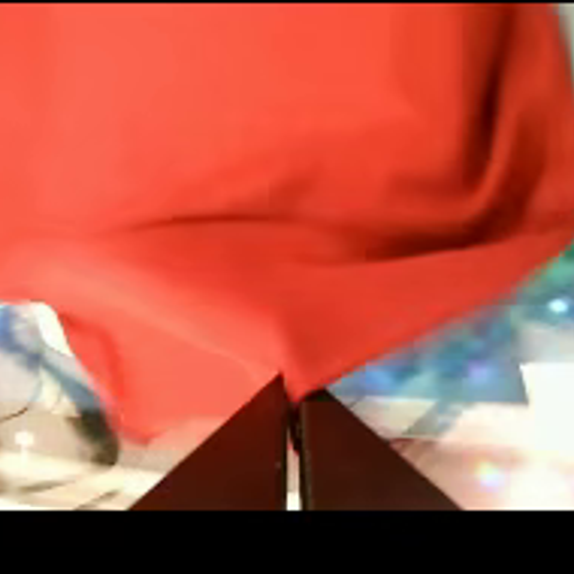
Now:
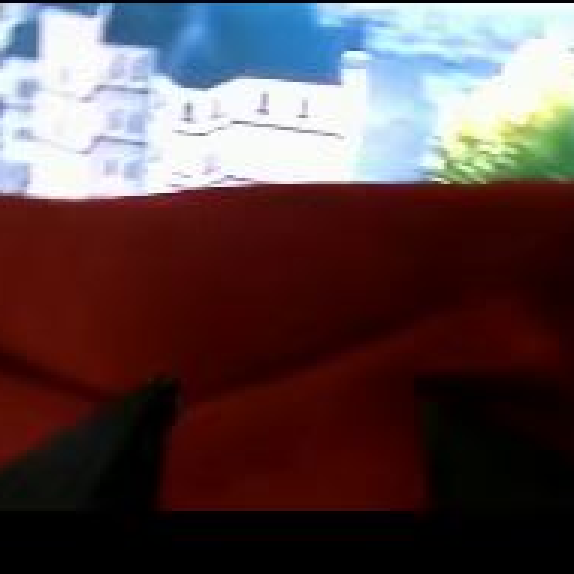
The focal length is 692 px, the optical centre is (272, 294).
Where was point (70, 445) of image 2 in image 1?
on the gripper
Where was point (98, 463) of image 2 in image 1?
on the gripper
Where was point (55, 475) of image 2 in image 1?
on the gripper
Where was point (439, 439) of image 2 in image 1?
on the gripper
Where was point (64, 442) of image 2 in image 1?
on the gripper
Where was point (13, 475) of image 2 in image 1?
on the gripper
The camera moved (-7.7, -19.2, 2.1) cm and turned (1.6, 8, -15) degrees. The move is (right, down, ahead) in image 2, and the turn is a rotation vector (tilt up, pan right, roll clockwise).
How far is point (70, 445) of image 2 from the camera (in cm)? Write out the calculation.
Same point in image 1: it moves with the camera, so can't triangulate
Depth ≈ 12.3 cm
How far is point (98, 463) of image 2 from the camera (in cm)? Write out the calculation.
Same point in image 1: it moves with the camera, so can't triangulate
Depth ≈ 11.8 cm
